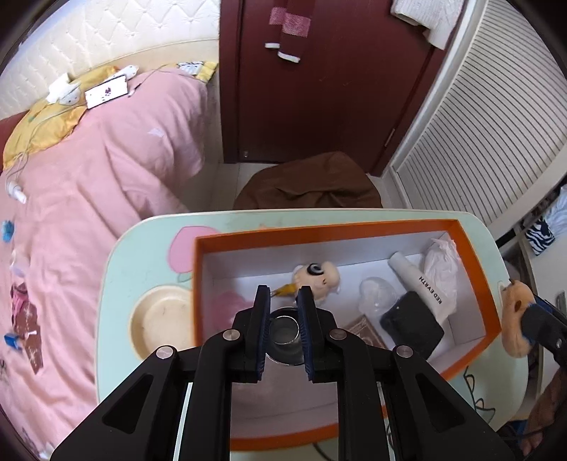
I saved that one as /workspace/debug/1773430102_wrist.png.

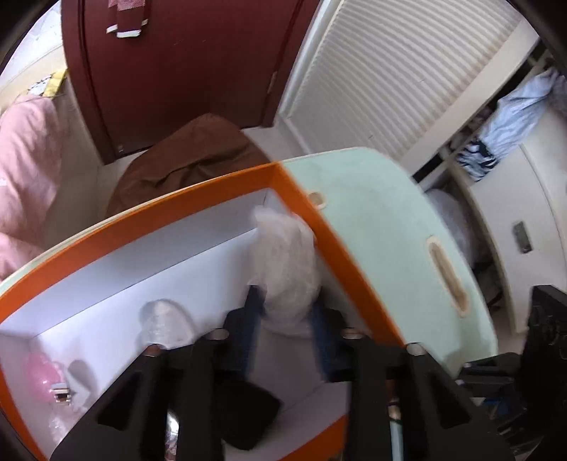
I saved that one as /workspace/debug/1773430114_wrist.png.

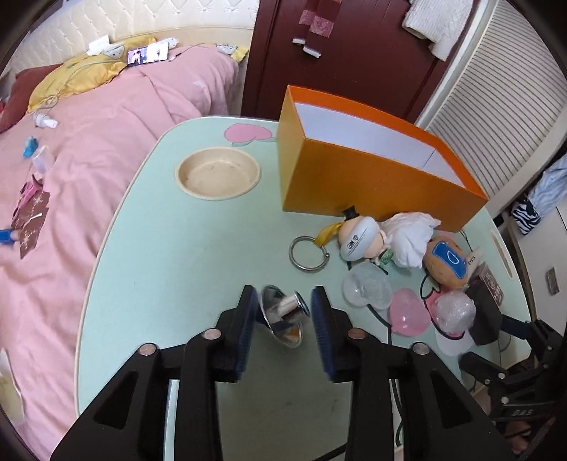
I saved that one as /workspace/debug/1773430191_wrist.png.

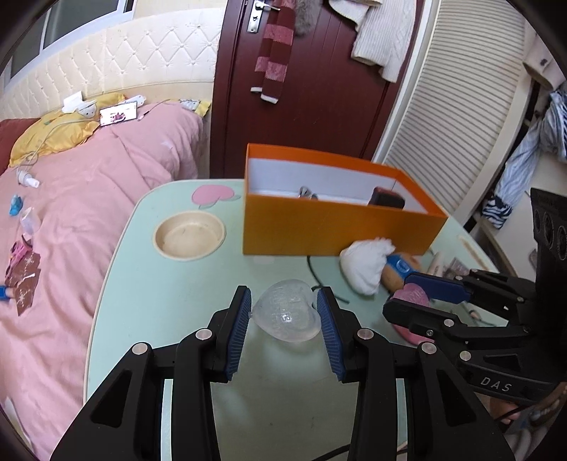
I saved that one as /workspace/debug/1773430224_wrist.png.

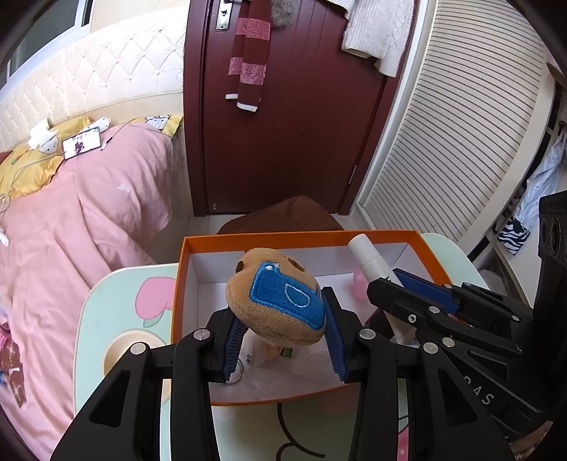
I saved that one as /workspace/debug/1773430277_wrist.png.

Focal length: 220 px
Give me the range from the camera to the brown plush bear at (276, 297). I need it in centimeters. It's roughly 8.7 centimetres from the lens.
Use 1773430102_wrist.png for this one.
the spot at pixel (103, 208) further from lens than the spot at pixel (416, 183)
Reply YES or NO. NO
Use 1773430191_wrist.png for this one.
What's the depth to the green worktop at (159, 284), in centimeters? Around 12.1 centimetres.
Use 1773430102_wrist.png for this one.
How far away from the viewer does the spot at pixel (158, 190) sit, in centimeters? The depth is 30.8 centimetres.
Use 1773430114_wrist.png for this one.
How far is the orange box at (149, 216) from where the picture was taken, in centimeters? Its depth is about 8.6 centimetres.
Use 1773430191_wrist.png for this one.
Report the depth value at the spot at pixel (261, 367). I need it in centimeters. Somewhere near 10.7 centimetres.
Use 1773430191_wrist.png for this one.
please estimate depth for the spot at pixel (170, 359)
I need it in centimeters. It's roughly 6.6 centimetres from the lens.
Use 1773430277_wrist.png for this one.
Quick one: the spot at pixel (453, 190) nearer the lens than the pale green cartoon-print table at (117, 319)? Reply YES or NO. NO
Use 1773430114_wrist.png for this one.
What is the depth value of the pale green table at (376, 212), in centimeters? Looks like 20.4 centimetres.
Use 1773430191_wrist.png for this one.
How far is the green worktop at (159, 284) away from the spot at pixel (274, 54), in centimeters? Around 89.1 centimetres, point to point.
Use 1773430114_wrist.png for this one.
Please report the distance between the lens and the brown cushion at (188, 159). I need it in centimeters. It's roughly 50.0 centimetres from the lens.
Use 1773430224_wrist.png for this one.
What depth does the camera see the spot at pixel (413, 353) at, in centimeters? Estimated at 6.6 centimetres.
